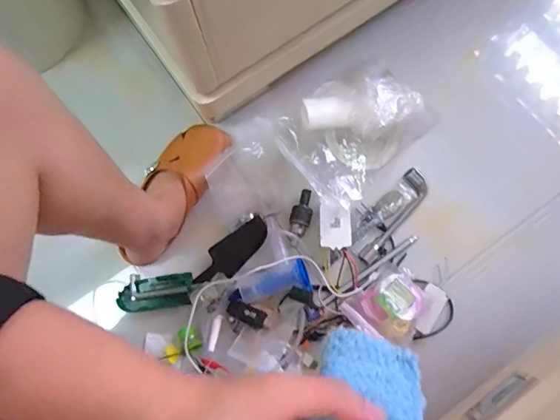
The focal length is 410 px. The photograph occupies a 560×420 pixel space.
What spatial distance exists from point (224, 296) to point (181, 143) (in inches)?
9.76

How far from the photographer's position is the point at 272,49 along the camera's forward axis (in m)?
0.592

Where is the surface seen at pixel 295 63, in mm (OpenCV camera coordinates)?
(26, -237, 667)

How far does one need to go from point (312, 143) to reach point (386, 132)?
111 mm

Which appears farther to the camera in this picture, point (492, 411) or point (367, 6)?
point (367, 6)

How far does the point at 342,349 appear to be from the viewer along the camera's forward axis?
0.226 meters

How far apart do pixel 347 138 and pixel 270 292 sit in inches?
10.08

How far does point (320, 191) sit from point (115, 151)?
60.4 cm

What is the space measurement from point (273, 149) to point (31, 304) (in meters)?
0.462

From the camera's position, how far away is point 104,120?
0.909m

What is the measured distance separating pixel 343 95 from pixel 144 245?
0.371 metres

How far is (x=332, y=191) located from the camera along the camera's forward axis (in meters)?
0.601

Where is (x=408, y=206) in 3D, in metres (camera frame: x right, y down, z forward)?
(0.198, -0.005, 0.634)

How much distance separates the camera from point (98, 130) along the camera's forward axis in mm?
923

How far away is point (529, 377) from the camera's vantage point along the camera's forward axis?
15.67 inches

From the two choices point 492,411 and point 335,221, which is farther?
point 335,221

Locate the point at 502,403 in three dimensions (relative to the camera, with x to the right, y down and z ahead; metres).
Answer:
(0.213, 0.185, 0.393)

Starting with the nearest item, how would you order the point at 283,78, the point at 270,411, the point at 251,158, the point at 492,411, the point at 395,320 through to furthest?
the point at 270,411, the point at 492,411, the point at 395,320, the point at 251,158, the point at 283,78

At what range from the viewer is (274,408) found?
0.186 m

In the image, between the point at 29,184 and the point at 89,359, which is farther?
the point at 29,184

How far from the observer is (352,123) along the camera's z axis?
0.619m

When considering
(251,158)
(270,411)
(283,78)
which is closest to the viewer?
(270,411)

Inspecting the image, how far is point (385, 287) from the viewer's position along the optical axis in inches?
22.20
